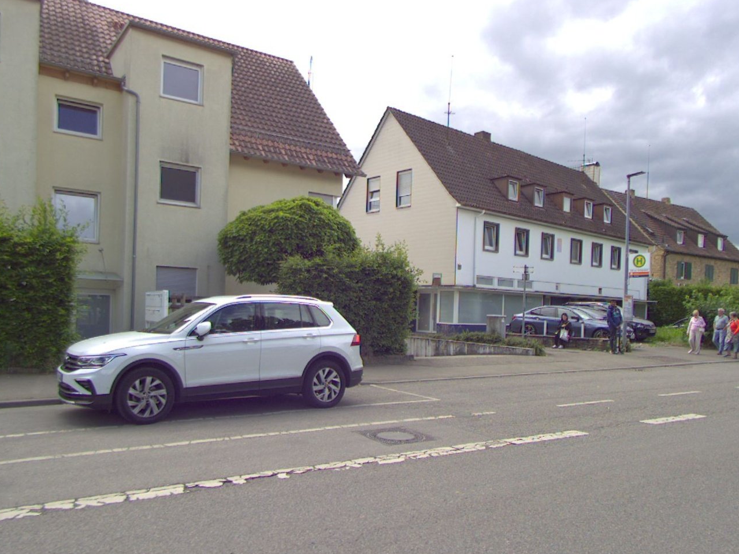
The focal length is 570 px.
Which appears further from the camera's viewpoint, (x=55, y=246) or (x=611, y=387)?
(x=611, y=387)

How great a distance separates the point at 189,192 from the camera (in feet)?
52.5

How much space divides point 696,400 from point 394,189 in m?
22.3

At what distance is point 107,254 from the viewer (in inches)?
610

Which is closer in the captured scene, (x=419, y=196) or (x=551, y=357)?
(x=551, y=357)

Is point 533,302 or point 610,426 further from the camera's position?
point 533,302

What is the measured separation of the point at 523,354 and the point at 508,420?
32.1 ft

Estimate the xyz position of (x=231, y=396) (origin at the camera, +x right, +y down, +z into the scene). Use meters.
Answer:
(-2.19, 1.82, 8.81)

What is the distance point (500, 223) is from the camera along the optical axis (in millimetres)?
30351

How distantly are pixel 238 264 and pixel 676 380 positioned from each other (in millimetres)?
10437

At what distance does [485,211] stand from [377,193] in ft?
19.8

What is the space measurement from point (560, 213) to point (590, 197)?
25.5 feet

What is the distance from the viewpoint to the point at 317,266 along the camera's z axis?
13560 millimetres

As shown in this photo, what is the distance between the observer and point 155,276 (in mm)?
15370

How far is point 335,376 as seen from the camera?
28.4ft

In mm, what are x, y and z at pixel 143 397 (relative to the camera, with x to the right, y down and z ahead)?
(-2847, 1452, 6912)

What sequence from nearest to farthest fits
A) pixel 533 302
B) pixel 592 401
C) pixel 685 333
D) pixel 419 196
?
pixel 592 401 → pixel 685 333 → pixel 419 196 → pixel 533 302

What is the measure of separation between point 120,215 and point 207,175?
8.82 ft

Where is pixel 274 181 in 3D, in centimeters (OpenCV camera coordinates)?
(-311, -298, 1857)

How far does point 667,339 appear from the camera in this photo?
83.2 feet

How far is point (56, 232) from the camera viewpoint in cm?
1041

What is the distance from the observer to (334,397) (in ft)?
28.4

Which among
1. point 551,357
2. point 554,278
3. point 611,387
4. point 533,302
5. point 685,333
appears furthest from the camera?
point 554,278
